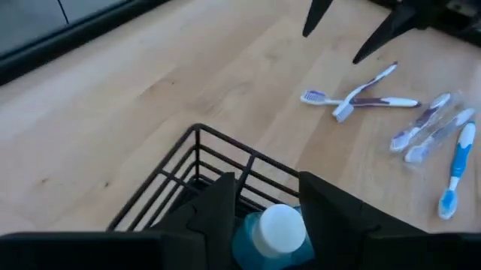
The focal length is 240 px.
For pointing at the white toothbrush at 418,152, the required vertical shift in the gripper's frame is down.
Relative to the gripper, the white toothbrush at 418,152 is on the right.
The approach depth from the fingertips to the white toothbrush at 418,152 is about 6.3 inches.
